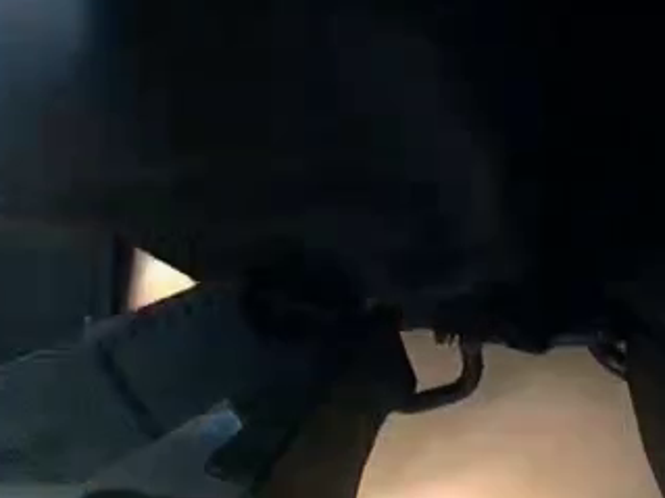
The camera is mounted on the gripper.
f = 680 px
Input: From the camera's point of view, which is nearer: the surface at [572, 442] or the surface at [361, 369]?
Output: The surface at [361, 369]
Input: From the camera's point of view, which is nearer: the surface at [401, 461] or the surface at [242, 369]?
Output: The surface at [242, 369]
Input: What distance is the surface at [490, 413] from the camera at? Roughly is fine. Write numbers in words.
Output: Thirteen centimetres
Input: Estimate the camera's range to the surface at [620, 494]. Roughly is fine. Write numbers in words.
Output: Eleven centimetres
Input: the depth at the surface at [582, 455]? Roughly is fine. Write numbers in words.
Output: Twelve centimetres
